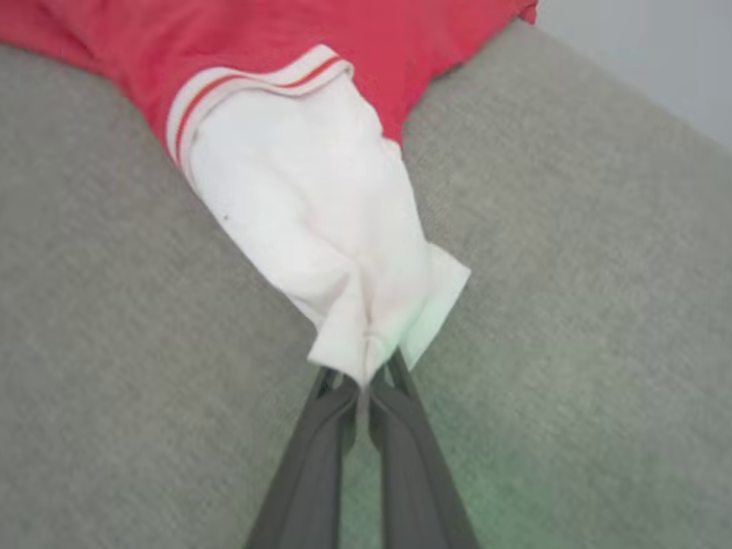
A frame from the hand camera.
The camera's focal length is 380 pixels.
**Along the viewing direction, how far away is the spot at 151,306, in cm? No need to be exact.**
roughly 13 cm

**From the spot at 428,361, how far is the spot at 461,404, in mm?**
roughly 18 mm

